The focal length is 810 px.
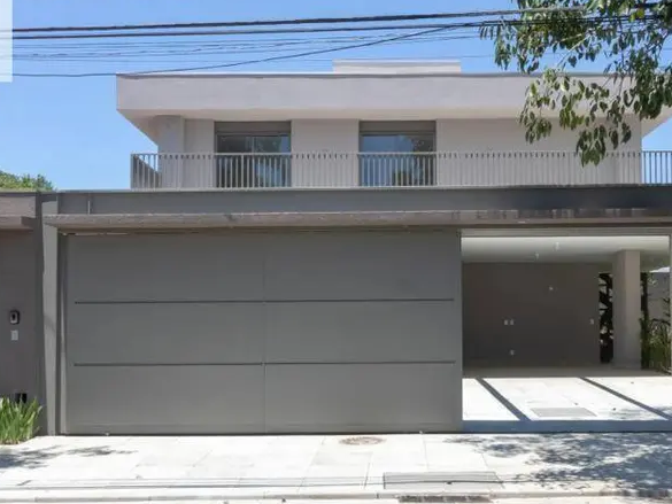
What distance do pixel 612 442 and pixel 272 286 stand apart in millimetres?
5513

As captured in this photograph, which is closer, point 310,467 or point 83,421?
point 310,467

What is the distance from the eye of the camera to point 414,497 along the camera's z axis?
8358 millimetres

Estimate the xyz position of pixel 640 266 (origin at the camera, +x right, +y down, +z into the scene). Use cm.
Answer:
(968, 47, 2497)

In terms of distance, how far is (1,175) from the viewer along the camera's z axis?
51742 mm

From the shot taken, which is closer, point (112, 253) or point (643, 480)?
point (643, 480)

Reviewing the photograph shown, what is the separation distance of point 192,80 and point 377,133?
4.62 meters

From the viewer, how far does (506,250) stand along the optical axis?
20.5m

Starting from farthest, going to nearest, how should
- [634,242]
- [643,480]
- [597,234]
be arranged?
[634,242]
[597,234]
[643,480]

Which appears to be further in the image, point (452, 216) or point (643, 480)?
point (452, 216)

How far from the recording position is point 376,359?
40.2 feet

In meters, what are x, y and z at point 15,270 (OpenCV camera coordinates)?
(-4.89, 0.29, 12.79)

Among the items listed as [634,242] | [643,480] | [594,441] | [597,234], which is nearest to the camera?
[643,480]

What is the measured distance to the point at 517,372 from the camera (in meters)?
22.0

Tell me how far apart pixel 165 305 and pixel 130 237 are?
1211mm

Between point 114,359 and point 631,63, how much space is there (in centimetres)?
863

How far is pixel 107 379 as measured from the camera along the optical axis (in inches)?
497

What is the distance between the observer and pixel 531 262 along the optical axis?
24.5 m

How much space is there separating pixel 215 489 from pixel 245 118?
12.9 m

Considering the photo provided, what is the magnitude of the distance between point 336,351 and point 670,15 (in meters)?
6.60

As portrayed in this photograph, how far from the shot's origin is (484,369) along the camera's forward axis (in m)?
23.4

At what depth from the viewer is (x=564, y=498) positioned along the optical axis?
8.15 meters

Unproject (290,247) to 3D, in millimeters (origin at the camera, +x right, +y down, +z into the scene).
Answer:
(-700, -68, 12582)
